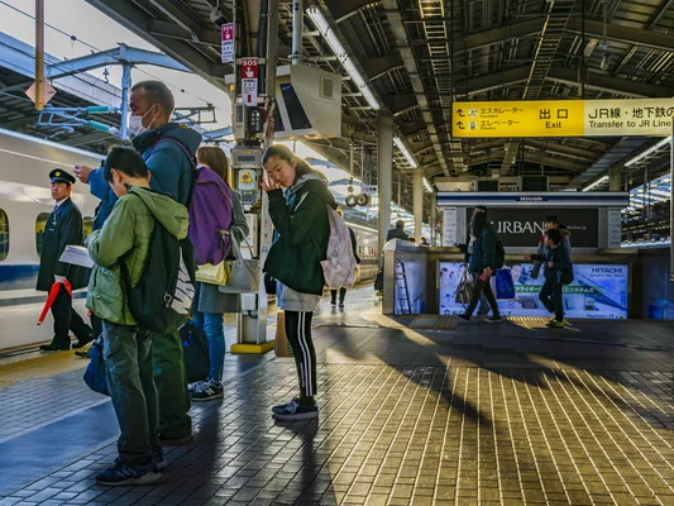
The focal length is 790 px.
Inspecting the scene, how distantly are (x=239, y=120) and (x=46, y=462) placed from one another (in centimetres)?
462

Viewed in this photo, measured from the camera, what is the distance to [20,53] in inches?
635

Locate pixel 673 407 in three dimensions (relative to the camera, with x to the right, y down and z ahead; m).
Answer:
(2.36, 1.09, 5.49)

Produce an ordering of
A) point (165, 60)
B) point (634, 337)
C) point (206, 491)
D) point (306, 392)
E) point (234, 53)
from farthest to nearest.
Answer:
point (165, 60) > point (634, 337) > point (234, 53) > point (306, 392) > point (206, 491)

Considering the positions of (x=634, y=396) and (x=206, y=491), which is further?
(x=634, y=396)

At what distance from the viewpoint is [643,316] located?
14003 mm

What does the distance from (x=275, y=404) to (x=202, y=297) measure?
3.31 feet

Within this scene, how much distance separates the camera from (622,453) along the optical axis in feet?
14.0

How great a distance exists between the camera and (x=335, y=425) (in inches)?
196

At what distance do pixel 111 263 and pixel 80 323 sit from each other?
5879 mm

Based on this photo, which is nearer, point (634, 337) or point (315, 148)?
point (634, 337)

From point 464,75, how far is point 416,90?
1820mm

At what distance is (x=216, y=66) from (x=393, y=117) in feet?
25.3

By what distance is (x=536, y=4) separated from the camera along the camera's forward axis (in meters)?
16.7

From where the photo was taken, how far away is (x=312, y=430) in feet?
16.0

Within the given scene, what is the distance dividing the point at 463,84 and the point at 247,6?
48.3ft

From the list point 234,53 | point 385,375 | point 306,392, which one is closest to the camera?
point 306,392

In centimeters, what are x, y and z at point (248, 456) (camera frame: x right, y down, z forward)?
(-48, 109, 425)

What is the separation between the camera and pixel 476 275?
1179 cm

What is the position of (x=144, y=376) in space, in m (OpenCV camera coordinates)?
(-0.99, 0.63, 4.07)

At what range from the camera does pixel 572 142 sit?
97.4ft

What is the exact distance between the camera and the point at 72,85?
1884 cm

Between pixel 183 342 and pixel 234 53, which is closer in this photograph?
pixel 183 342
